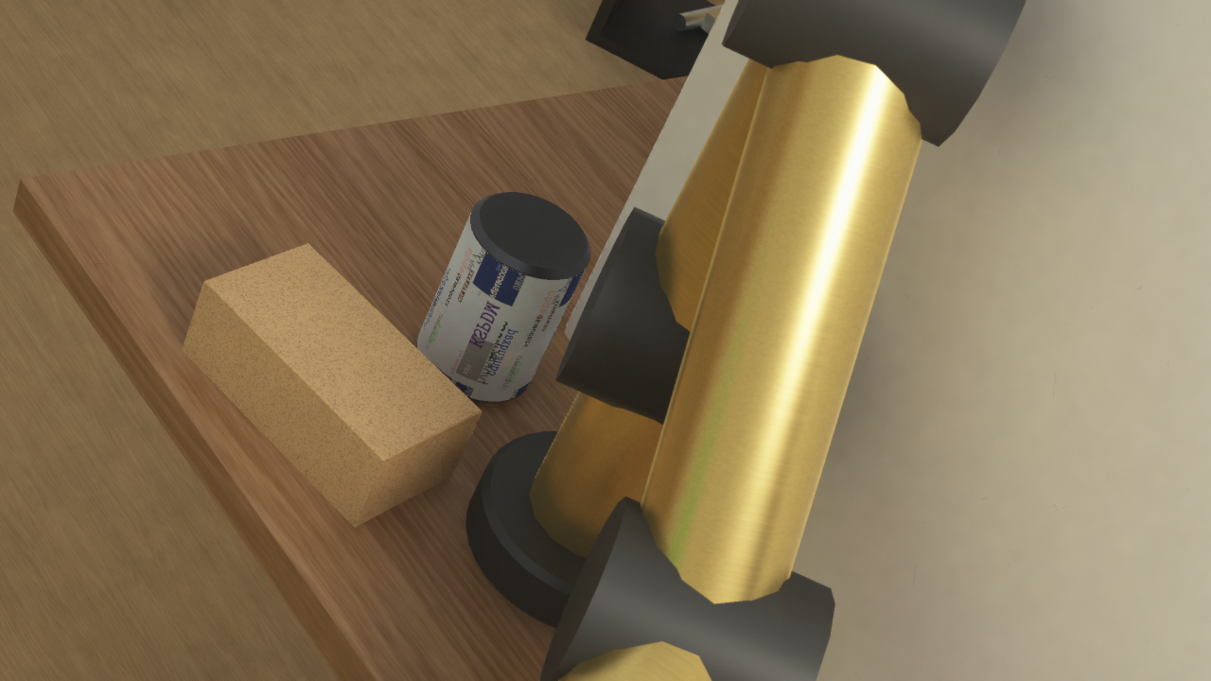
Prompt: The box at (330, 382) is how far from the camera? Give it in centimeters. Leave out the unit.
Response: 102.0

Prompt: whether the can at (503, 294) is farther from the viewer than the surface at (595, 254)
Response: nope

Prompt: Depth reading at the surface at (419, 423)? Give it in centimeters. Leave out the unit.
Response: 102.3

Prompt: The can at (503, 294) to the box at (330, 382), how far? Give it in centimeters. Leave out the unit.
Response: 11.8

Prompt: Where along the depth axis is the surface at (619, 584), counting from the camera? Give it in centimeters. Leave out the unit.
Response: 83.1

Prompt: Which is nearer to the camera, would you say: the surface at (1123, 629) or the surface at (389, 380)?
Response: surface at (1123, 629)

